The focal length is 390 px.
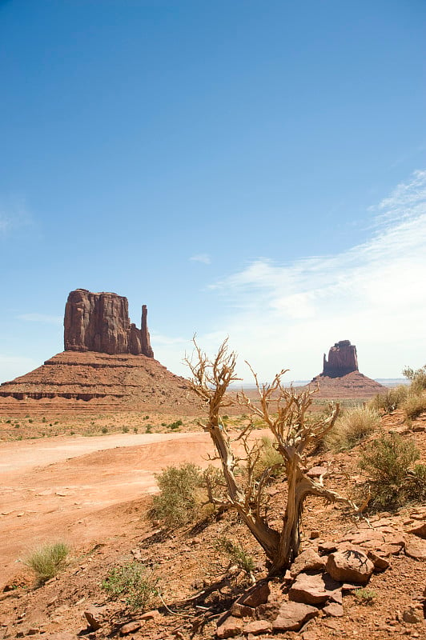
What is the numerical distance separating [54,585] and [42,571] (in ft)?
1.77

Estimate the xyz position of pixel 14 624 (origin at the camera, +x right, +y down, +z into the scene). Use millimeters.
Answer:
(-3252, 4979, 6316)

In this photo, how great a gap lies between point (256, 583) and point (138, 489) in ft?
37.2

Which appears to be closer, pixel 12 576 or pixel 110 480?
pixel 12 576

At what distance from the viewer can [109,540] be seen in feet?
30.5

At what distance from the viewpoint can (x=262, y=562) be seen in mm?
5418

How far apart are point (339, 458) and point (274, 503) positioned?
2.33 metres

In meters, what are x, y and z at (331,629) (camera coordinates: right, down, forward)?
(1.09, 2.84, 3.54)

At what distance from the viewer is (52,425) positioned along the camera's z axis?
51.2 meters

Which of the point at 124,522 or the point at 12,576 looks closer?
the point at 12,576

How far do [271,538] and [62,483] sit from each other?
48.5ft

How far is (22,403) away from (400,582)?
78.9 m

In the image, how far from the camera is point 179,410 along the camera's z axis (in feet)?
237

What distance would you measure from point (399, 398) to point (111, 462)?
15608 mm

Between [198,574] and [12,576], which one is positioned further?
[12,576]

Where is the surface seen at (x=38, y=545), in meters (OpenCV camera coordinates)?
(-4.06, 5.25, 9.01)

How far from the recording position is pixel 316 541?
17.9 ft

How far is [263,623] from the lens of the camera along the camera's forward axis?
3898 millimetres

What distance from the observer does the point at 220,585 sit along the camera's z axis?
5352mm

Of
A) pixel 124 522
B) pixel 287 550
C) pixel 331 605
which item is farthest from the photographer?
pixel 124 522

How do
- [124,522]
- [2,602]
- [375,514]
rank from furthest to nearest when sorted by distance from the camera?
[124,522]
[2,602]
[375,514]

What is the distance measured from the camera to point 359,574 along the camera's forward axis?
400 centimetres

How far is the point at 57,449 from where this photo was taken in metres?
29.3
